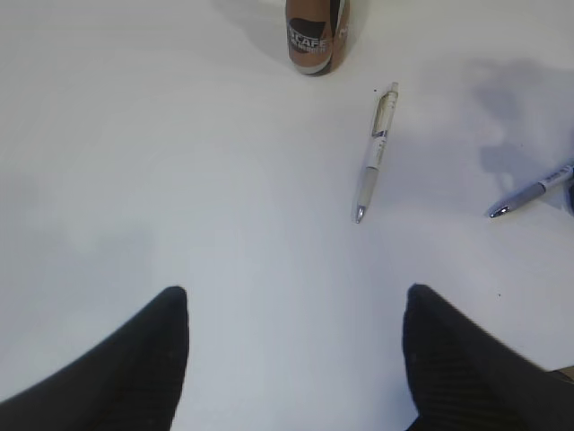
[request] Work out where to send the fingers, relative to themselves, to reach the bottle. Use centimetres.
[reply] right 2.1 / up 7.9 / forward 29.8
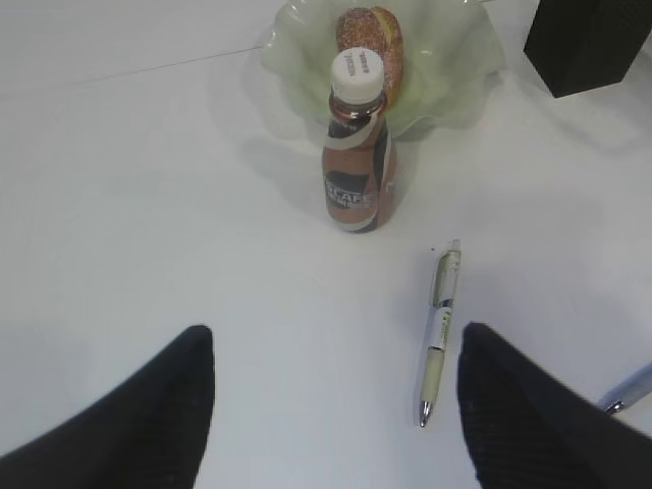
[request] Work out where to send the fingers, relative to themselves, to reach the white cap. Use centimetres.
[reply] right 1.4 / up 5.3 / forward 20.8
